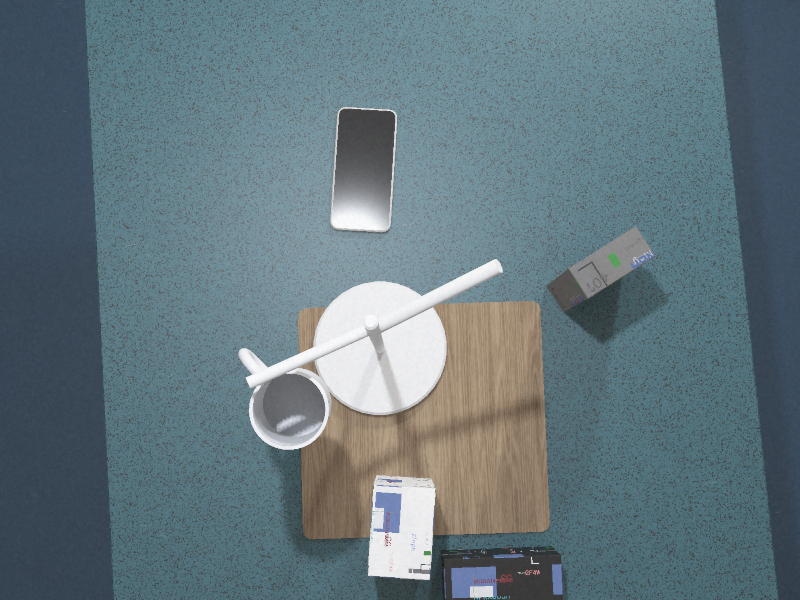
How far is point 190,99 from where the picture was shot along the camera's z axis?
4.356ft

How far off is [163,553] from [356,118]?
57.2 cm

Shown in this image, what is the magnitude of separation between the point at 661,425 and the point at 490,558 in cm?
26.9

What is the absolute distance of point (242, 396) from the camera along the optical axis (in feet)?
4.243

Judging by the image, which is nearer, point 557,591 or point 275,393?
point 275,393

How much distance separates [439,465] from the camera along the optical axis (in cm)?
128.3

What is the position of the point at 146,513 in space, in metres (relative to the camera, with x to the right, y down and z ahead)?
(-0.302, 0.254, 1.280)

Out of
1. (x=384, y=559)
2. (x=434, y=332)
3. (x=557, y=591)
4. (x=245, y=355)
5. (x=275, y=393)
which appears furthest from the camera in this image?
(x=434, y=332)

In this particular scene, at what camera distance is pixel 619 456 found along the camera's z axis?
1287mm

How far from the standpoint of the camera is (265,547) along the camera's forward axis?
1.277 meters

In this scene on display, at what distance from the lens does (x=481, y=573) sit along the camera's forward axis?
1201 mm

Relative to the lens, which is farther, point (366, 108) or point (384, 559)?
point (366, 108)

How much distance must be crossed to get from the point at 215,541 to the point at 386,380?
0.916 feet

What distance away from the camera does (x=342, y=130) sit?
1316 mm

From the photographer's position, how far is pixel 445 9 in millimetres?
1338

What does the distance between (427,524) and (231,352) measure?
336 millimetres

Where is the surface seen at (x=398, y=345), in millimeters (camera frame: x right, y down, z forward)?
(-2, 54, 1282)
